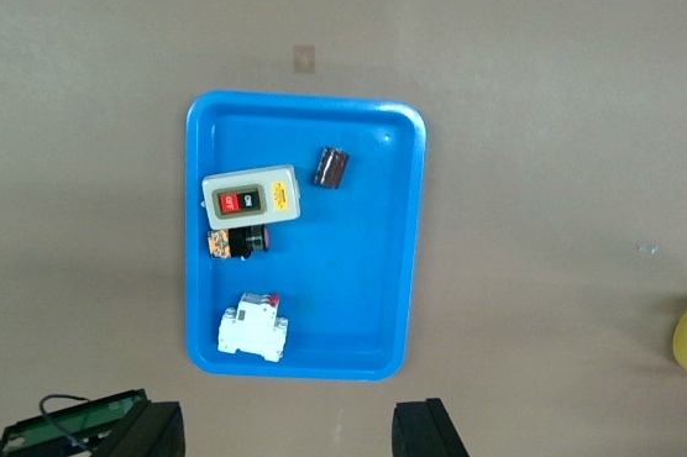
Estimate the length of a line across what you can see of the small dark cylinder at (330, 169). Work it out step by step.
Physical size ≈ 4.4 cm
Edges: (325, 187), (338, 149)
Size in pixels = sqrt((338 - 325)^2 + (187 - 149)^2) = 40 px
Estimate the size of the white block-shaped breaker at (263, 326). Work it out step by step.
Physical size ≈ 7.8 cm
Edges: (222, 318), (287, 331)
Size in pixels = sqrt((287 - 222)^2 + (331 - 318)^2) = 66 px
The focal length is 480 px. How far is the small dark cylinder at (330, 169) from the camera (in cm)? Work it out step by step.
Distance from the camera = focal length * physical size / size in pixels = 480 * 4.4 / 40 = 52.8 cm
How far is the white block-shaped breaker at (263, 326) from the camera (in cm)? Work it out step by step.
Distance from the camera = focal length * physical size / size in pixels = 480 * 7.8 / 66 = 56.7 cm
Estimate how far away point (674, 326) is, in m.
0.616
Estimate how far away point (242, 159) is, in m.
0.556
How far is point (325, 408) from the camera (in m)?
0.630
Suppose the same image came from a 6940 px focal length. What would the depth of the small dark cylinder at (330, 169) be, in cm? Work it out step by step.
Distance from the camera = focal length * physical size / size in pixels = 6940 * 4.4 / 40 = 763.4 cm
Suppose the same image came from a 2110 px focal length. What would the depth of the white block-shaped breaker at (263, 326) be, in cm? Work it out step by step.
Distance from the camera = focal length * physical size / size in pixels = 2110 * 7.8 / 66 = 249.4 cm
